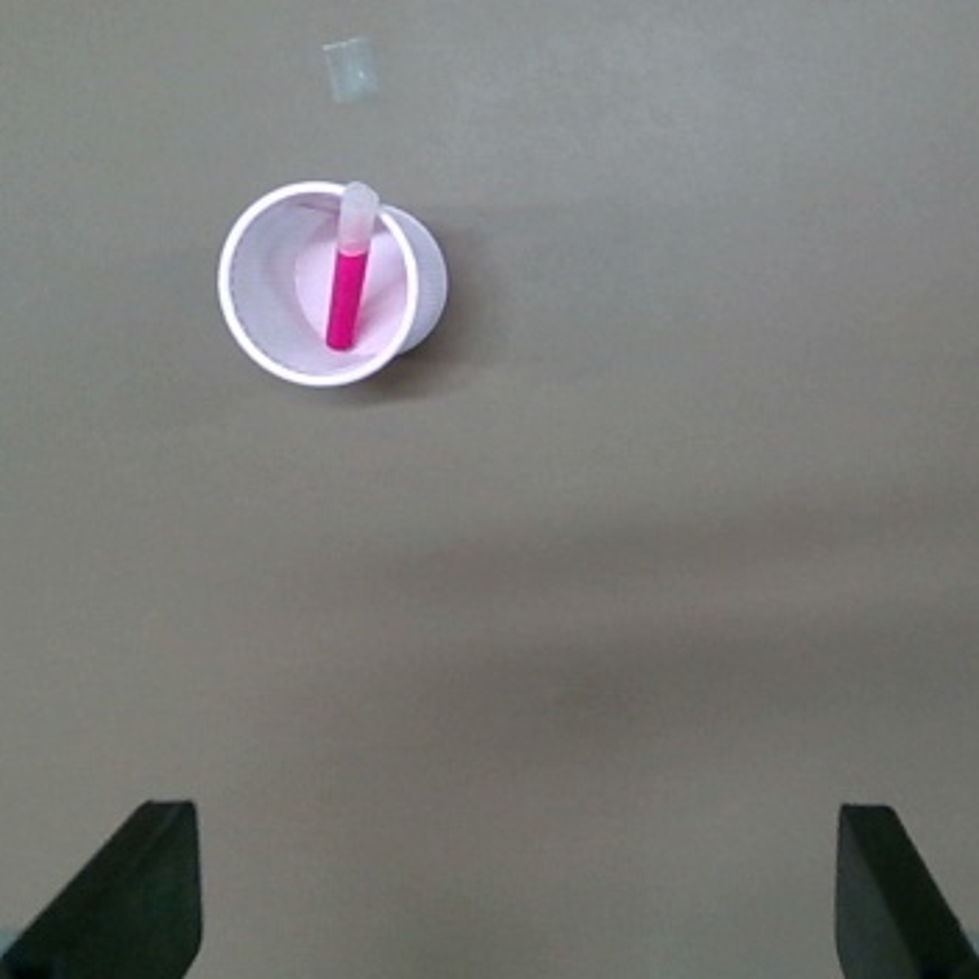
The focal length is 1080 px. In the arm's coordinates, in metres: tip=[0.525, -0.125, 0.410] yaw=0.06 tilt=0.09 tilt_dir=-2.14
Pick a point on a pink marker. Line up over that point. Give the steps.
Pink marker: pixel (344, 280)
Spot straight below the gripper: (613, 408)
Error right in the image ≈ -0.123 m
Error up in the image ≈ 0.072 m
Image right, in the arm's axes = (cos(yaw), sin(yaw)) = (cos(0.06), sin(0.06)) = (0.998, 0.060)
Image up, in the arm's axes = (-sin(yaw), cos(yaw)) = (-0.060, 0.998)
Move = error right · image right + error up · image up = -0.123 · (0.998, 0.060) + 0.072 · (-0.060, 0.998) = (-0.127, 0.064) m
New position = tip + move = (0.525, -0.125) + (-0.127, 0.064) = (0.398, -0.061) m
Distance to move = √((-0.127)² + 0.064²) = 0.142 m
Lined up already (within 0.02 m)? 0.142 ≥ 0.02, so no
